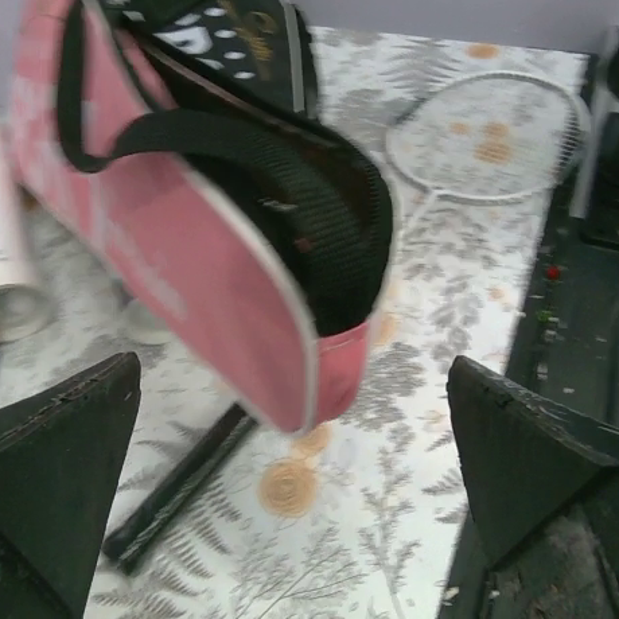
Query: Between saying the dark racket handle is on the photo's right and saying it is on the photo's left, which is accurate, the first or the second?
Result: The second.
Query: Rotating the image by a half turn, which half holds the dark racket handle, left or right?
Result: Right.
